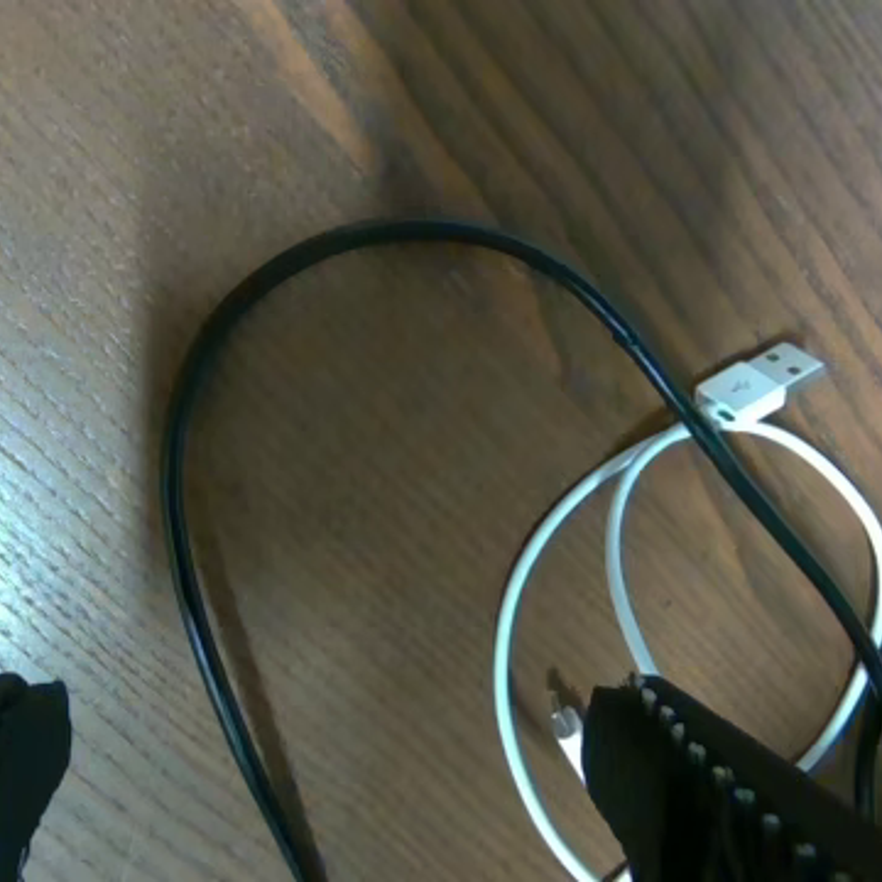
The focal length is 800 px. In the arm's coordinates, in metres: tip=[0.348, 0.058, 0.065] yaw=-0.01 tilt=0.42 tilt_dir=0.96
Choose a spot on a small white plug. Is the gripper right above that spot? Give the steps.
Small white plug: at (743, 393)
Spot straight below the gripper: (240, 562)
Error right in the image: about 0.114 m
Error up in the image: about 0.036 m
Image right, in the arm's axes = (cos(yaw), sin(yaw)) = (cos(-0.01), sin(-0.01)) = (1.000, -0.010)
Image up, in the arm's axes = (-sin(yaw), cos(yaw)) = (0.010, 1.000)
Move = error right * image right + error up * image up = 0.114 * (1.000, -0.010) + 0.036 * (0.010, 1.000) = (0.114, 0.035) m
Target = tip + move = (0.348, 0.058) + (0.114, 0.035) = (0.462, 0.093) m
Distance to move = sqrt(0.114^2 + 0.035^2) = 0.119 m
Lined up (within 0.02 m)? 0.119 >= 0.02, so no
